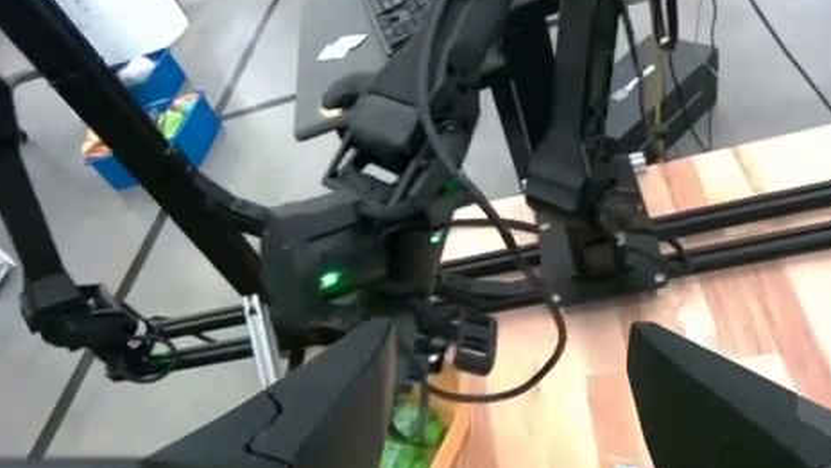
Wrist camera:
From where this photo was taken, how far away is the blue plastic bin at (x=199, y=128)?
2865 millimeters
